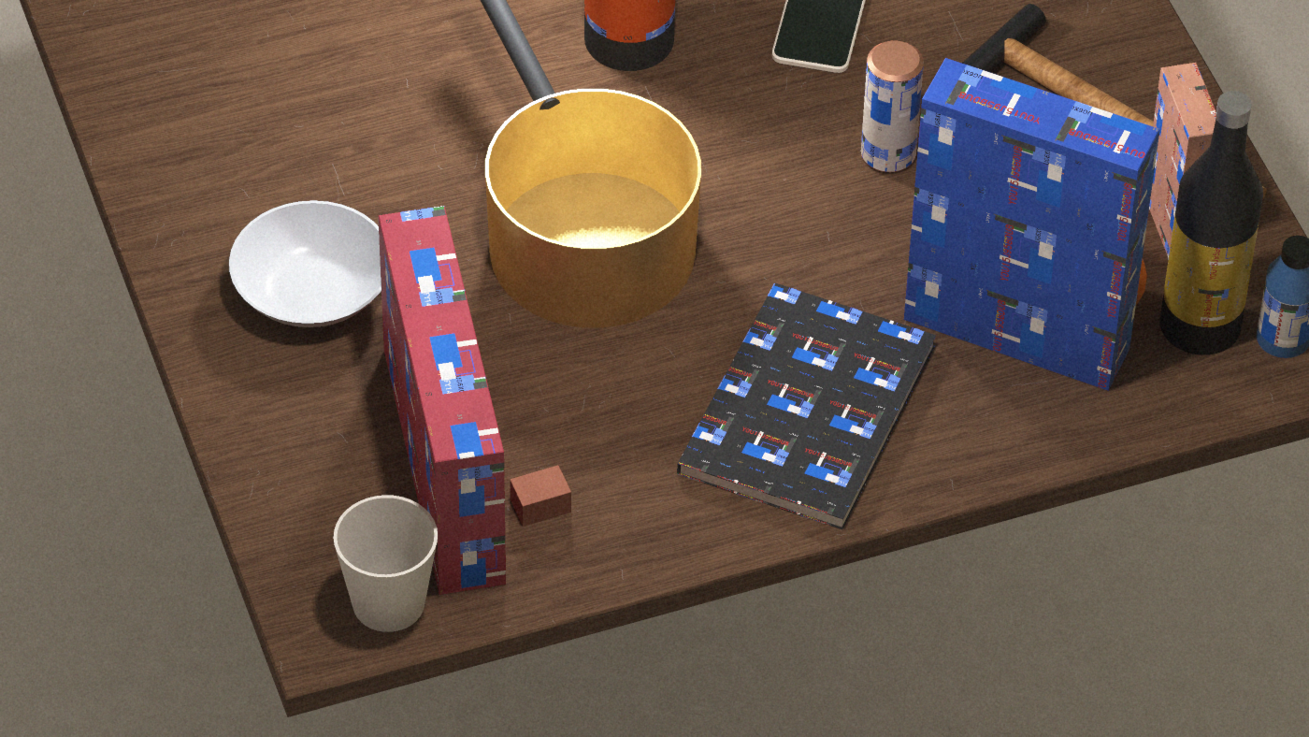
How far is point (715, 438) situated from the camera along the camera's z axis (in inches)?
173.78

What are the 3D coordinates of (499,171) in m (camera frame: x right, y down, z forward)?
(-0.145, -0.184, 4.552)

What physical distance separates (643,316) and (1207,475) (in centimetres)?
107.7

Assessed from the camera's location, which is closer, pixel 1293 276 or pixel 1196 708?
pixel 1293 276

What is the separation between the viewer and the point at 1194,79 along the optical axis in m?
4.489

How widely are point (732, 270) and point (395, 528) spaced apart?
47.3 cm

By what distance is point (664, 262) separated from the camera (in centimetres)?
448.3

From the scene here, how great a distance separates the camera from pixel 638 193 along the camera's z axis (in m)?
4.621

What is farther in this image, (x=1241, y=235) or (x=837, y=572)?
(x=837, y=572)

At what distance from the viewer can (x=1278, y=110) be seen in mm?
5743

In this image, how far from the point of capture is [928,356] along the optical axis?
4.499 metres

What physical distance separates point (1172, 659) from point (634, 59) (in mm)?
982

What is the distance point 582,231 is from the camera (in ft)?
15.054

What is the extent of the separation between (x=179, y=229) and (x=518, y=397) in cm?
38.1

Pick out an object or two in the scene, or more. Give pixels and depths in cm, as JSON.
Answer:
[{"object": "book", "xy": [807, 406], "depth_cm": 444.0}]

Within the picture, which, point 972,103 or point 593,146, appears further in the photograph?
point 593,146

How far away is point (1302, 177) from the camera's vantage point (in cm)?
567.6

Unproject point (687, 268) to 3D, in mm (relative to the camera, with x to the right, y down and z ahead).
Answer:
(31, -93, 4540)
